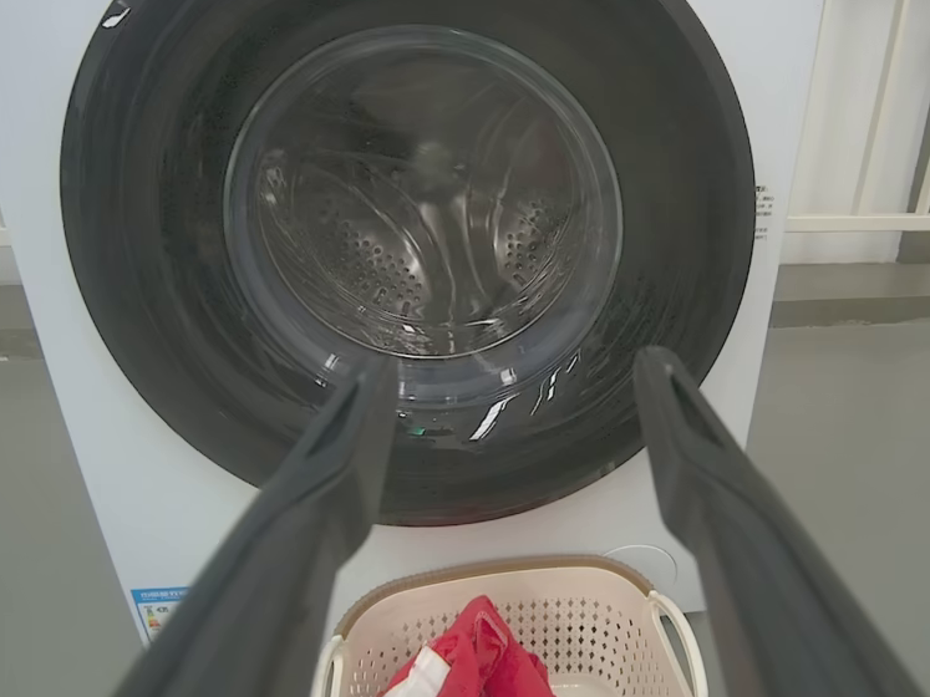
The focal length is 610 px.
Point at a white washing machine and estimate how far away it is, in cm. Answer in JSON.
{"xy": [384, 65], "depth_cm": 42.7}
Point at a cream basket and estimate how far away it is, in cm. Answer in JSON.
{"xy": [578, 603], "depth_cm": 56.8}
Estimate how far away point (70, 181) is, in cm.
37.8
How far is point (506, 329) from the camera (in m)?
0.523
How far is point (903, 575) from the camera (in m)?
0.703
